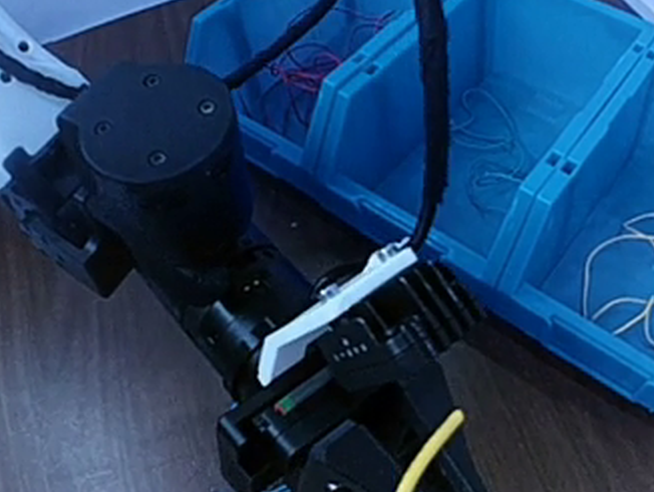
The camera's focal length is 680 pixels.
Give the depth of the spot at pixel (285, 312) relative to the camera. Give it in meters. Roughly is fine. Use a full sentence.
The camera is separated from the spot at pixel (285, 312) by 0.27 m.

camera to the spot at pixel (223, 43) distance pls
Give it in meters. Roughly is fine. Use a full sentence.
Relative to the camera, the spot at pixel (223, 43) sits at a depth of 0.54 m.

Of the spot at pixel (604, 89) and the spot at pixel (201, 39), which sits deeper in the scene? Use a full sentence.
Comparing how far the spot at pixel (604, 89) and the spot at pixel (201, 39) are from the camera, the farther is the spot at pixel (201, 39).

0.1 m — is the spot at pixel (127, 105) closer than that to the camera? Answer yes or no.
no

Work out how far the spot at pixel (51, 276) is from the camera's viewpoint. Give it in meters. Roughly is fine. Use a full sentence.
The spot at pixel (51, 276) sits 0.53 m from the camera.

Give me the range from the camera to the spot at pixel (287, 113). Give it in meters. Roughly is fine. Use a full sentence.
The spot at pixel (287, 113) is at a depth of 0.59 m.

